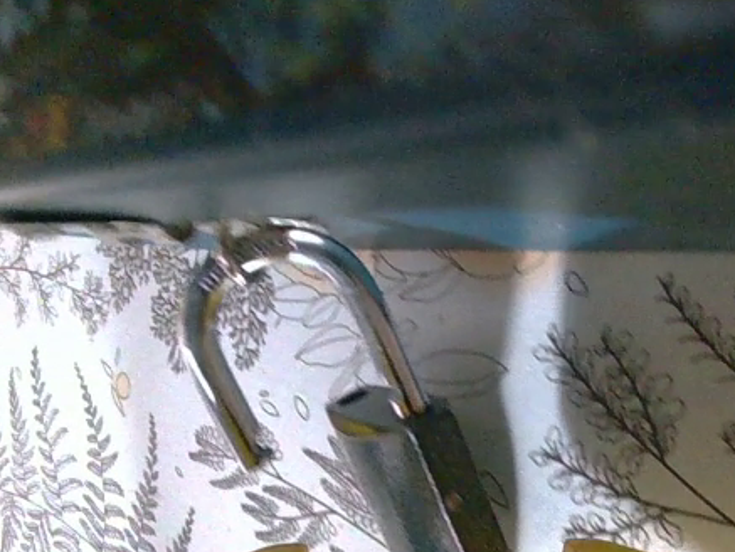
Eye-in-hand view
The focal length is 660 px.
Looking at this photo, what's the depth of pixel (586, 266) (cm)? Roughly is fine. ~10 centimeters
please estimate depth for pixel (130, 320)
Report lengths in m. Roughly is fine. ~0.19 meters
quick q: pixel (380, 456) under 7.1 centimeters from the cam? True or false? false
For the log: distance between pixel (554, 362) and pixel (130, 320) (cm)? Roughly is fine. ~13 centimeters
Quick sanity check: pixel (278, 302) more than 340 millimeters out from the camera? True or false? false
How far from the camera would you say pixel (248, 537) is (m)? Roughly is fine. ~0.15 meters
